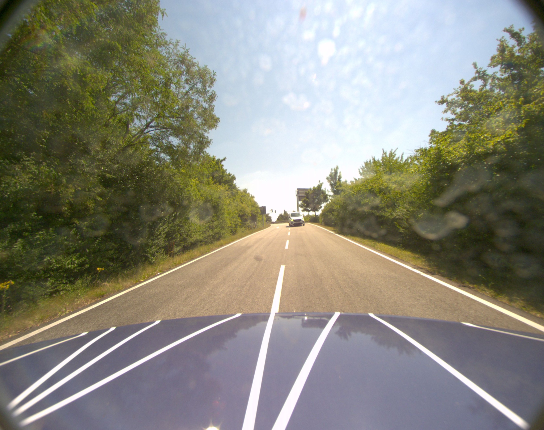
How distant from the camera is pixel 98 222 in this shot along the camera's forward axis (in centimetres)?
559

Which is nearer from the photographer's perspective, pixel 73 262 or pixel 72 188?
pixel 73 262

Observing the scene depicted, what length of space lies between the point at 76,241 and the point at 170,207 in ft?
13.9

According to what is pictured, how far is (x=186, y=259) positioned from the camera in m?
7.31

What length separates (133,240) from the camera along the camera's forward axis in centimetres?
688

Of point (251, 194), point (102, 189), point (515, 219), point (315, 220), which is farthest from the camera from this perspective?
point (251, 194)

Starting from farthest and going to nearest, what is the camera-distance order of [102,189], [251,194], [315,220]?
[251,194], [315,220], [102,189]

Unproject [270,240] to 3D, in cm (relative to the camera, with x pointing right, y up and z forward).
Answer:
(-15, -161, 1302)

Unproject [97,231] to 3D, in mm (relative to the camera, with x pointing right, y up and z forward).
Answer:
(-5317, -448, 5797)

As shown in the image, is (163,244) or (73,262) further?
(163,244)

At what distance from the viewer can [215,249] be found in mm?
10297

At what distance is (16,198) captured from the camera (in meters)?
3.87

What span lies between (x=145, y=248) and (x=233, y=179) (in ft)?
61.7

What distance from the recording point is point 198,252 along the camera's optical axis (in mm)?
8444

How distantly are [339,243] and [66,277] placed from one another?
1005cm

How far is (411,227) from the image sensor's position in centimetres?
842

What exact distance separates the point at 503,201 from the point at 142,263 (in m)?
10.2

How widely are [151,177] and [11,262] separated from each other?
4330 mm

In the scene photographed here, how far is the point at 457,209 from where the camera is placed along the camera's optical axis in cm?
543

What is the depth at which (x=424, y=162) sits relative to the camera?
679 cm

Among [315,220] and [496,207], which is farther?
[315,220]

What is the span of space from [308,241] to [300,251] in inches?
121

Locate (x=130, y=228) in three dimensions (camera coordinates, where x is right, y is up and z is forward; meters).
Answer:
(-4.92, -0.40, 6.59)
